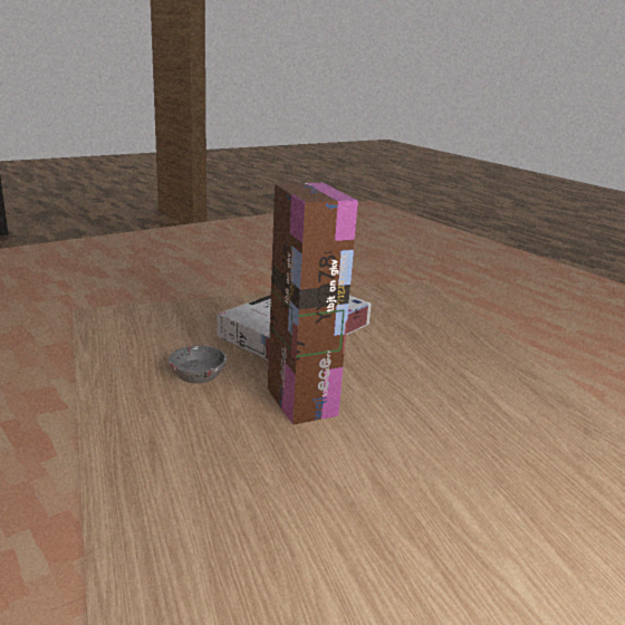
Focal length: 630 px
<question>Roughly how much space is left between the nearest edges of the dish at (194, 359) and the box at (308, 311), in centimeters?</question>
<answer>4.3 cm</answer>
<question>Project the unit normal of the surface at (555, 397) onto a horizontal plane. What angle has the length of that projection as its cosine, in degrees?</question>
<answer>90°</answer>
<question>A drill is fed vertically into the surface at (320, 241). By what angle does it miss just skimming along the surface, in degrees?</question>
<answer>0°</answer>
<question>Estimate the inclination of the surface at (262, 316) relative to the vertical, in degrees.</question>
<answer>90°</answer>
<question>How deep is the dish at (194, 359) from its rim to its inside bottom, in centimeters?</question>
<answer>1.2 cm</answer>
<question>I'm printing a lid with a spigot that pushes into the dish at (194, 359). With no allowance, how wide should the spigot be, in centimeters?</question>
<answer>4.8 cm</answer>
